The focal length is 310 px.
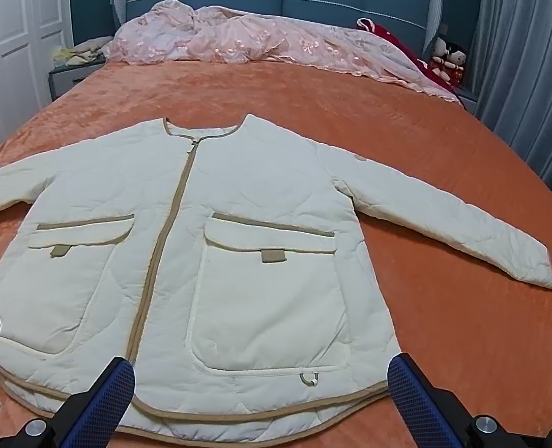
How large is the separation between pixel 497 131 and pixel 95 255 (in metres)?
2.060

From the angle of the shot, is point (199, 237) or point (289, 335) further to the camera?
point (199, 237)

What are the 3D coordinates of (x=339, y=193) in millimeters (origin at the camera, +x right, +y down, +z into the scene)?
(94, -47, 467)

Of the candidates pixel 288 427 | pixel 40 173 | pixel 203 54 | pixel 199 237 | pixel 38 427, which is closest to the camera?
pixel 38 427

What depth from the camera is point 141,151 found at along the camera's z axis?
0.531 metres

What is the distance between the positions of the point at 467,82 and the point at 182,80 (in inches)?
78.31

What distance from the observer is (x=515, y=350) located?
30.7 cm

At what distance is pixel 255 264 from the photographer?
1.131ft

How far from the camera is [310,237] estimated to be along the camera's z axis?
1.282ft

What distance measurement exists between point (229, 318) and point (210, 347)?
3.5 cm

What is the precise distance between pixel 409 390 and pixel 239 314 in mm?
221

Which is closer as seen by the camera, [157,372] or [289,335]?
[157,372]

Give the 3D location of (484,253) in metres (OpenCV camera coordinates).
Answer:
(0.336, 0.034, 0.426)

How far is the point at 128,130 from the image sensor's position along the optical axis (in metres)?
0.582

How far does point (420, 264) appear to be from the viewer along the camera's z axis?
16.01 inches

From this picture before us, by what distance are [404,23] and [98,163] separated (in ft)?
6.179

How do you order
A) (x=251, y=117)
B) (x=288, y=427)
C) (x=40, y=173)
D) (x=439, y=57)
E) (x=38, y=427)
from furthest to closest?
(x=439, y=57) > (x=251, y=117) > (x=40, y=173) > (x=288, y=427) > (x=38, y=427)

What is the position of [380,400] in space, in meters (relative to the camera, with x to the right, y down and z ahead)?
(0.103, 0.165, 0.256)

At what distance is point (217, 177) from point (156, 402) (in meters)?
0.343

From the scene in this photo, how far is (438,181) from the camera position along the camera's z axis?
24.50 inches

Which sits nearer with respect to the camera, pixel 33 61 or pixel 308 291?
pixel 308 291

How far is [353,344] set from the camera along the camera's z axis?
0.925 feet

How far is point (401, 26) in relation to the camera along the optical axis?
153.5 cm
